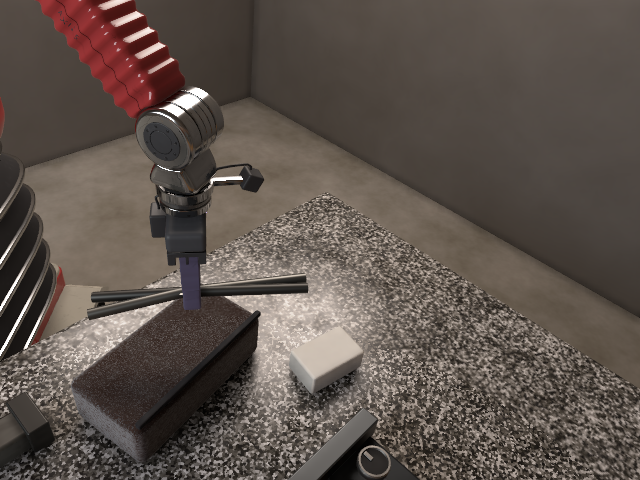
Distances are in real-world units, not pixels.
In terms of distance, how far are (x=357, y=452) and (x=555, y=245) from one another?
1.52 m

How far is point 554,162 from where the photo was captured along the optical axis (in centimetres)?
187.3

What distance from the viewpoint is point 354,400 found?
34.93 inches

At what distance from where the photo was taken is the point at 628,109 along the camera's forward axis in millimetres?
1646

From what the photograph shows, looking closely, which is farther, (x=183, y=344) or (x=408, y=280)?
(x=408, y=280)

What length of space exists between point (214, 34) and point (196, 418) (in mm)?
2083

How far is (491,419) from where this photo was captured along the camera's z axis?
2.923ft

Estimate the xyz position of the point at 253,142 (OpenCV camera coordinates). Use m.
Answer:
(-0.312, -0.458, 2.505)

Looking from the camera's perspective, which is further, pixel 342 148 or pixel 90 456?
pixel 342 148

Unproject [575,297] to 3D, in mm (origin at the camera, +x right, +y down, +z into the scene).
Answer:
(929, 209, 1939)

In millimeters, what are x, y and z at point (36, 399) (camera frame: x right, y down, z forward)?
(-436, 245, 820)

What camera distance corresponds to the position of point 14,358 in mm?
871

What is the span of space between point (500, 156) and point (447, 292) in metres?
1.07

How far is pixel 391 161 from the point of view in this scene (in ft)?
7.80

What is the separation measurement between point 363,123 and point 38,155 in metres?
1.36

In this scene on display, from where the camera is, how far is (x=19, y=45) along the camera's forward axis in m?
1.88

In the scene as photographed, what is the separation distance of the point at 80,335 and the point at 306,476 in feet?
1.57

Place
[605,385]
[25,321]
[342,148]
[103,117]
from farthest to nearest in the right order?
[342,148]
[103,117]
[25,321]
[605,385]

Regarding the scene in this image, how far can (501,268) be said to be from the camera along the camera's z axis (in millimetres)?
2015

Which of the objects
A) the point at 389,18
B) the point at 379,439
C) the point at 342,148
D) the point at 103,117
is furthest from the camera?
the point at 342,148

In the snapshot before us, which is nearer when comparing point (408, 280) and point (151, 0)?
point (408, 280)

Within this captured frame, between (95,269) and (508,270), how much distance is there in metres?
1.47

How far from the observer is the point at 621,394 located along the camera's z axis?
964mm
